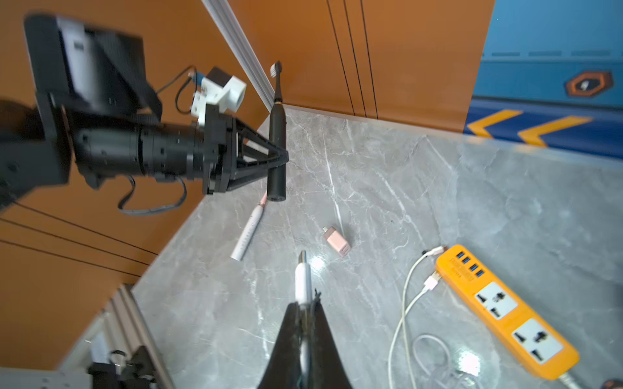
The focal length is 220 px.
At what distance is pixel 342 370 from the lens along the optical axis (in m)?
0.06

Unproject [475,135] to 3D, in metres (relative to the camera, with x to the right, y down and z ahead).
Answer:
(0.376, -0.112, 0.479)

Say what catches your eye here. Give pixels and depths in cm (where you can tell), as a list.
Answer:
- white cable plug [302,279]
- black electric toothbrush [277,135]: 29.4 cm

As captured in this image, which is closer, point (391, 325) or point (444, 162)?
point (391, 325)

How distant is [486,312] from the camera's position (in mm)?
296

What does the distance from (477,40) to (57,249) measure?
94.4 centimetres

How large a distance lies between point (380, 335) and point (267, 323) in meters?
0.21

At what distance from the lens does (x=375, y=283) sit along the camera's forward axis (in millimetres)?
390

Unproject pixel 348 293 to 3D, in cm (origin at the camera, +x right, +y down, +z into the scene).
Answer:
(8.0, 17.8, 39.9)

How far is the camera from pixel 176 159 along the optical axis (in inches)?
8.70

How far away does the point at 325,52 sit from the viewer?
0.53 metres

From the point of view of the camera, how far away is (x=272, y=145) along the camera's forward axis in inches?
10.82

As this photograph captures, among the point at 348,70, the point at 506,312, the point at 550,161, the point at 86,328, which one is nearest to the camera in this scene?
the point at 506,312

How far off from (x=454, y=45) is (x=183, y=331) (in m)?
0.76

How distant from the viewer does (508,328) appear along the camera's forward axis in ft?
0.92

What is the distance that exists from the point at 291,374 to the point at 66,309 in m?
0.82

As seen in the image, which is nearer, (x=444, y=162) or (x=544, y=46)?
(x=544, y=46)

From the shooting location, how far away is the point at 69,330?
22.70 inches
